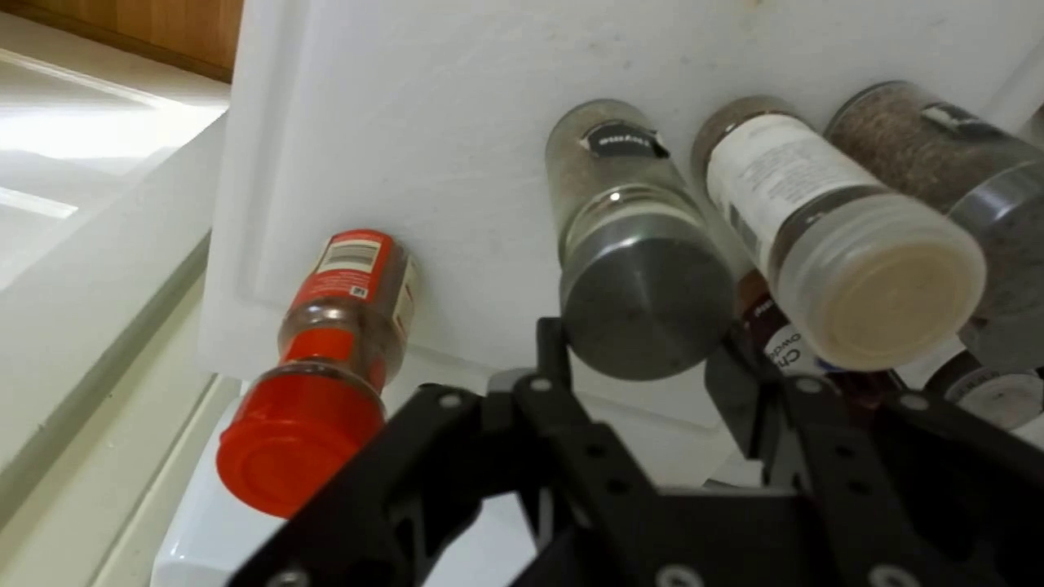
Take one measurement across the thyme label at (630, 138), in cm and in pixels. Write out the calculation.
True size ~ 2.5 cm
Edge pixels: (581, 137), (659, 139)
Apparent size = sqrt((659 - 581)**2 + (139 - 137)**2) = 78 px
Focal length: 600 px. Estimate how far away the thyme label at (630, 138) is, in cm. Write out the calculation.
Distance = focal length * true size / apparent size = 600 * 2.5 / 78 = 19.2 cm
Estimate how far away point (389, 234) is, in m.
0.252
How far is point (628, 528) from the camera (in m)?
0.077
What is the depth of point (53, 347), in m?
0.400
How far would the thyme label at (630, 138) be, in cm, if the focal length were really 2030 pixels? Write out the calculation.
Distance = focal length * true size / apparent size = 2030 * 2.5 / 78 = 65.1 cm
